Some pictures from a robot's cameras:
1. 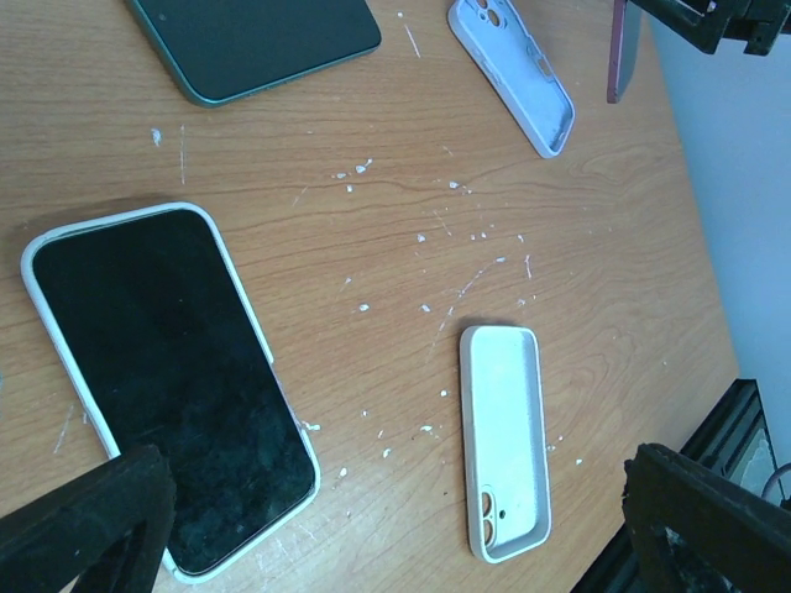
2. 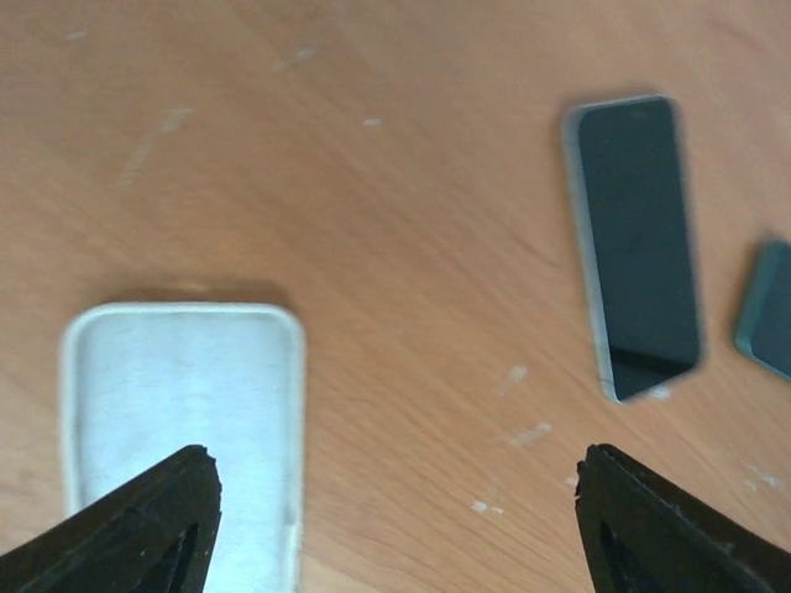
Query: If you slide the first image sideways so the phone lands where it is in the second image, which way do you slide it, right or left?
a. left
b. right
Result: b
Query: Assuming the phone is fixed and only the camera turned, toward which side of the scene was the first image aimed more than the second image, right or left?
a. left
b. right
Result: b
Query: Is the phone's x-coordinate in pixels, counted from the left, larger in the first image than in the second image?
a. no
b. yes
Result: a
